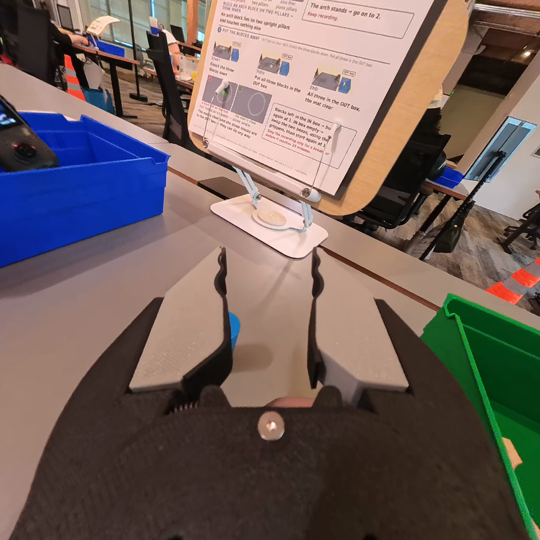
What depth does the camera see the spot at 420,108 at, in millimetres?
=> About 248mm.
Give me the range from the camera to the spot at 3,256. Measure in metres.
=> About 0.245m.
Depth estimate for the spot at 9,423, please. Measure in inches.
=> About 6.3in.
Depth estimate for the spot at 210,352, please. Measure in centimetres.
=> About 7.0cm.
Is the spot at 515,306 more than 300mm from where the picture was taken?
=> Yes.
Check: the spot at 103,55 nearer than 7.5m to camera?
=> Yes.
